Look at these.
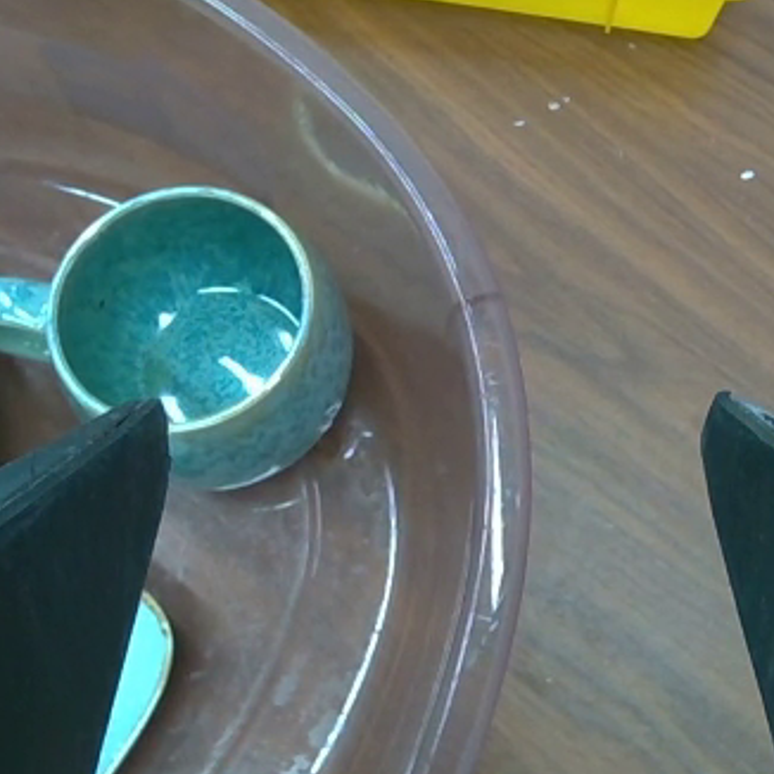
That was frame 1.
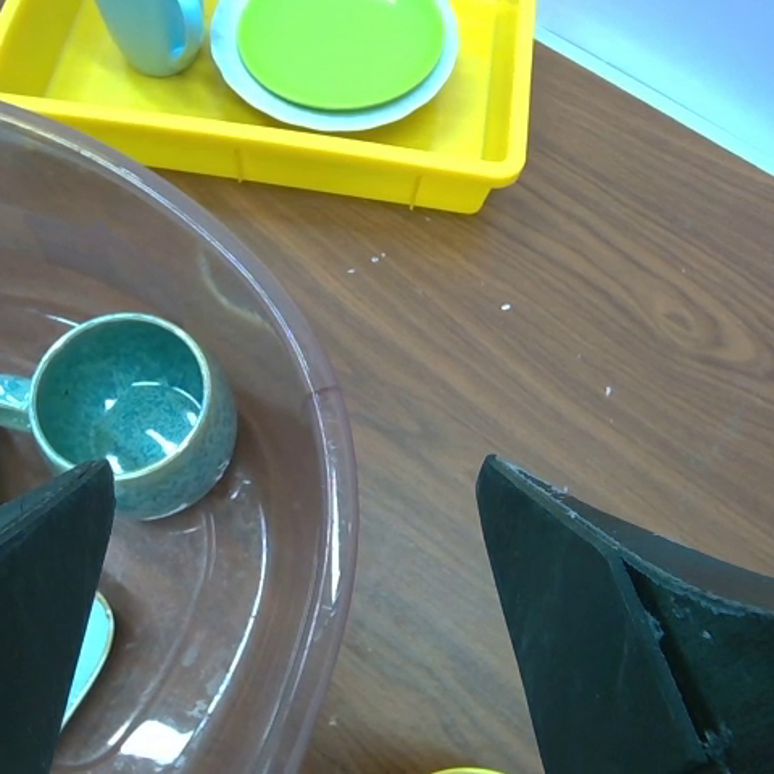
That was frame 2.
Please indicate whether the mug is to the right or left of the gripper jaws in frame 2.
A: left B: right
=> A
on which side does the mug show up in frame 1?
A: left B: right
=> A
